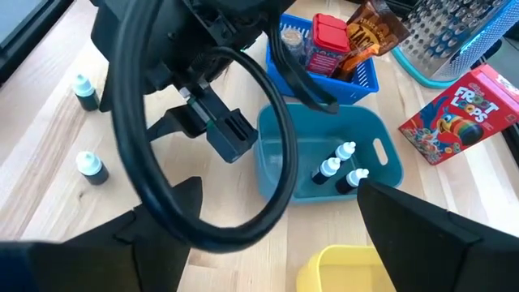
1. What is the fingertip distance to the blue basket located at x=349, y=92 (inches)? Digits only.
10.8
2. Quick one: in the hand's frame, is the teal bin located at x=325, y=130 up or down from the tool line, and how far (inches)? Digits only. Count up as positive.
-1.8
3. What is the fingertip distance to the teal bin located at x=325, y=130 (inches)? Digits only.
9.4
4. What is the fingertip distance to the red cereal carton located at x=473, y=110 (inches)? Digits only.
12.5
